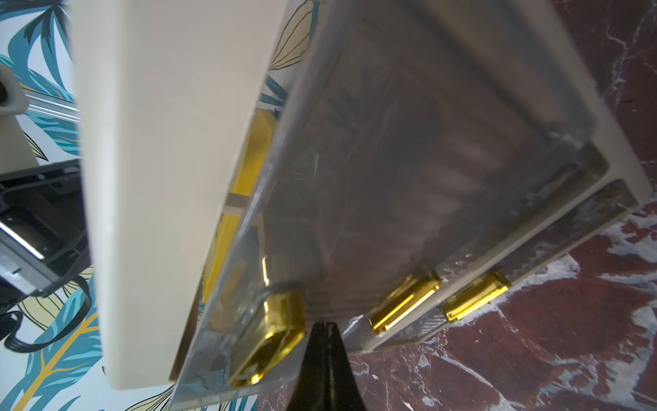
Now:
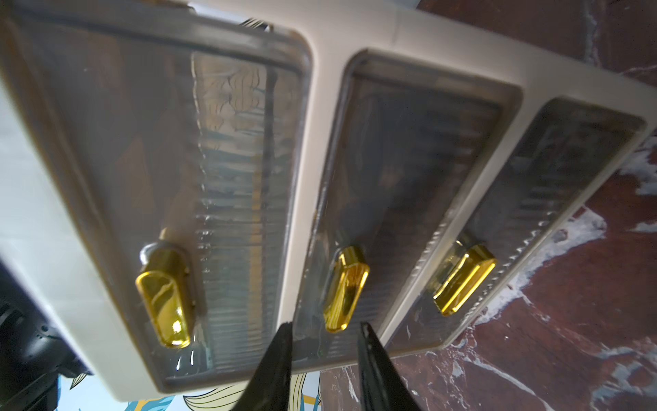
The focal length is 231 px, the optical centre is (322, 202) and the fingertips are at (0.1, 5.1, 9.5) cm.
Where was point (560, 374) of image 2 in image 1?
[517, 373]
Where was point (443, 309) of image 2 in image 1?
[450, 317]
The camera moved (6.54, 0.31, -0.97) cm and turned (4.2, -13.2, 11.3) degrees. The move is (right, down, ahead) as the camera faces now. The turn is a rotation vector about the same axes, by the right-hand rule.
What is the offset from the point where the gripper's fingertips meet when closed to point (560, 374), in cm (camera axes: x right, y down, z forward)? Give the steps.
In image 1: (517, 373)
Lens distortion: small
Corrected for the turn = (517, 373) rotated by (-4.2, 13.2, -11.3) degrees = (702, 397)
Disparity in x = 702 − 560 = 142 px
Pixels from centre = 702 − 322 = 380 px
Depth = (focal length × move right − pixels from centre × move ahead) ÷ disparity = (231 × 6.54 − 380 × (-0.97)) ÷ 142 = (1510.74 − (-368.6)) ÷ 142 = 1879.34 ÷ 142 = 13.2 cm
Right of the camera ≈ 13.7 cm
Down from the camera ≈ 9.2 cm
Offset = (right, down, depth) − fingertips = (13.7, 9.2, 13.2) − (0.1, 5.1, 9.5) = (13.6, 4.1, 3.7) cm
Between the fingers? no
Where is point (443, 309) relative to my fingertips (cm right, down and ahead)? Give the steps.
In image 1: (450, 317)
Lens distortion: small
Corrected for the turn = (450, 317) rotated by (-4.2, 13.2, -11.3) degrees = (568, 324)
Disparity in x = 568 − 443 = 125 px
Pixels from centre = 568 − 322 = 246 px
Depth = (focal length × move right − pixels from centre × move ahead) ÷ disparity = (231 × 6.54 − 246 × (-0.97)) ÷ 125 = (1510.74 − (-238.62)) ÷ 125 = 1749.36 ÷ 125 = 14.0 cm
Right of the camera ≈ 7.4 cm
Down from the camera ≈ 6.1 cm
Offset = (right, down, depth) − fingertips = (7.4, 6.1, 14.0) − (0.1, 5.1, 9.5) = (7.3, 1.0, 4.5) cm
Between the fingers? no
